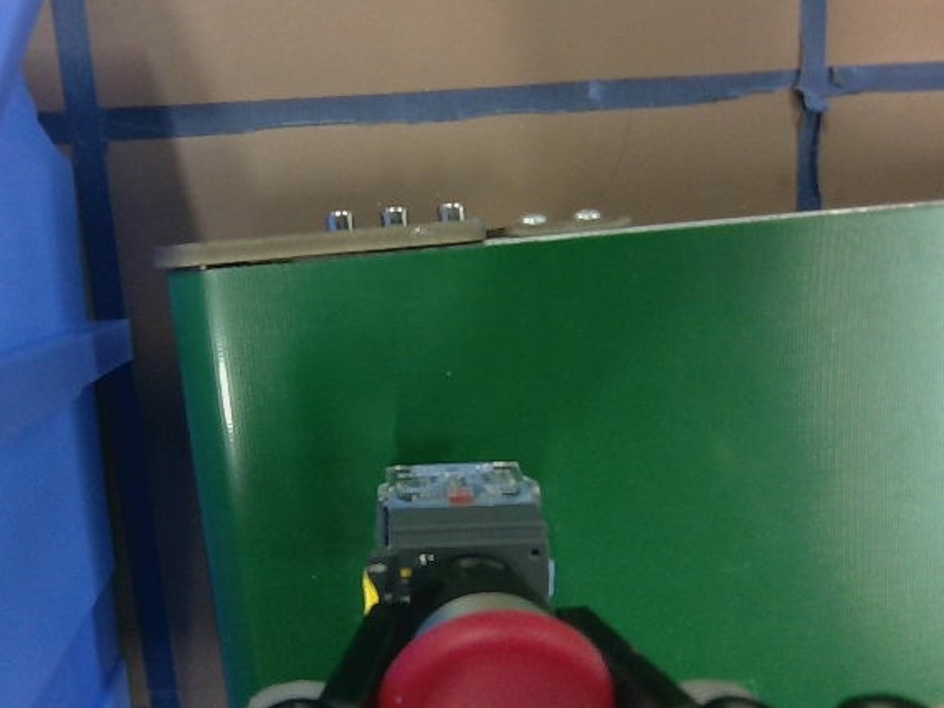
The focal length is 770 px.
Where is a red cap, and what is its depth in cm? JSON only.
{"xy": [493, 687], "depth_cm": 12.4}
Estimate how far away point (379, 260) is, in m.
0.186
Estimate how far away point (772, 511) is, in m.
0.211
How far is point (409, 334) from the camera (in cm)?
19.0
